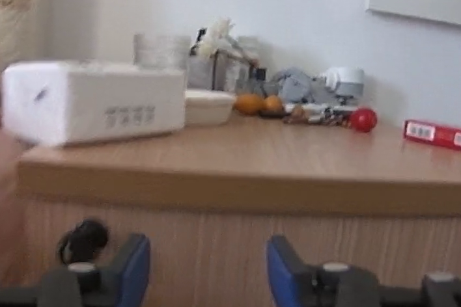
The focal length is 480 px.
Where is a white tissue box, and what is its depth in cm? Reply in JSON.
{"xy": [95, 105], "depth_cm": 34.7}
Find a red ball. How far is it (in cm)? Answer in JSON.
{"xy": [362, 120], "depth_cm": 54.4}
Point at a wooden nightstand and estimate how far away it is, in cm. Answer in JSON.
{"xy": [282, 177], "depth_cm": 30.2}
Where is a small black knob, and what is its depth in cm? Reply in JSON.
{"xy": [85, 239], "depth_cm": 29.1}
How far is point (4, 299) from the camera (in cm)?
9.1
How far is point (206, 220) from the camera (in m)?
0.312
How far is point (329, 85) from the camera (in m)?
0.709
